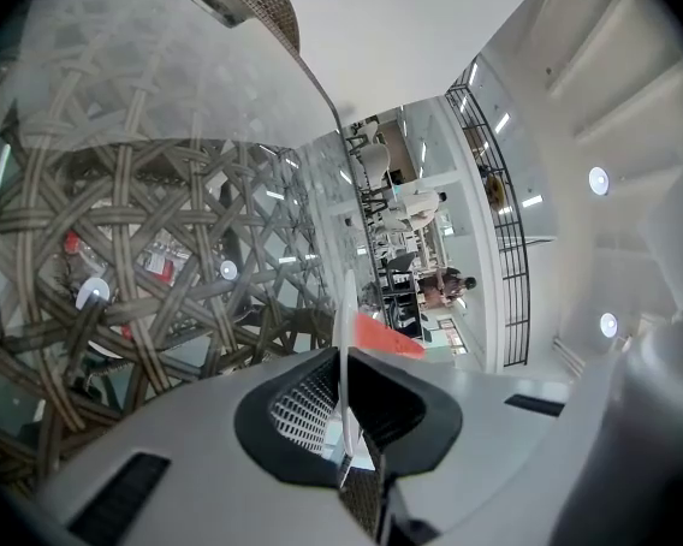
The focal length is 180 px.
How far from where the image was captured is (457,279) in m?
2.149

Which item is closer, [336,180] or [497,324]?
[336,180]

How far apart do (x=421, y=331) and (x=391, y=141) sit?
6905mm

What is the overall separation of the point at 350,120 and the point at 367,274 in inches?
118.59

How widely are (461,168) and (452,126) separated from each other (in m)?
1.029

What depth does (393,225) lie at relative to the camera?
2124 mm

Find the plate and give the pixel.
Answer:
(344, 327)

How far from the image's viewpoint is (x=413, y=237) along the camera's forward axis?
384.6cm

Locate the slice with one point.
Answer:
[386, 337]

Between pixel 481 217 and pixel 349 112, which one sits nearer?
pixel 349 112

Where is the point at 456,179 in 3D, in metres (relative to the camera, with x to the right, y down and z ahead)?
(2.520, -2.000, 3.275)

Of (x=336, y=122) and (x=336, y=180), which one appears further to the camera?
(x=336, y=122)

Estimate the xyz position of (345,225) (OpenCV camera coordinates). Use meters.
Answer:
(0.008, -0.086, 0.320)

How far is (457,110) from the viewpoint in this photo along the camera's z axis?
307.4 centimetres

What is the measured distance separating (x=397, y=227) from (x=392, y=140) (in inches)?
228.83

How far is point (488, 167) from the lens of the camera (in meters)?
3.203

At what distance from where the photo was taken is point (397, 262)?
2378mm

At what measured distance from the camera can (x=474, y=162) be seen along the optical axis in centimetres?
298.3

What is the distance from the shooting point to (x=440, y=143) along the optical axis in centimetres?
348.6
